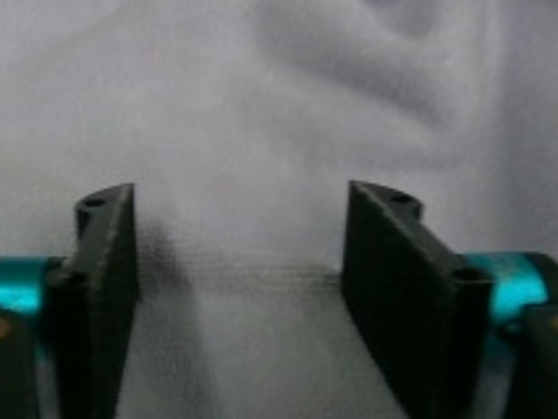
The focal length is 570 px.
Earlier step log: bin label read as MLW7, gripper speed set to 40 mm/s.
Compute the norm of the vector from the point at (279, 236) to the cloth at (244, 64). I need it in cm. Leave out the unit.
Answer: 5.9
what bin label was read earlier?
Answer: MLW7
Measure how far the point at (51, 124) and the point at (218, 341) are from each other. I need it in cm. Leave out the unit.
Answer: 8.6
The point at (218, 341) or the cloth at (244, 64), farther from camera?
Answer: cloth at (244, 64)
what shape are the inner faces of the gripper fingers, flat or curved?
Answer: Flat
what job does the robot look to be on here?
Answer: Probably handling or folding fabric
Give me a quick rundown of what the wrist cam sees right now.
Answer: Two black gripper fingers with teal parts behind them come in from the lower left and lower right, with an open gap between them. Behind them is soft grey fabric with some folds toward the upper right. The image is a bit blurry and nothing is held between the fingers.
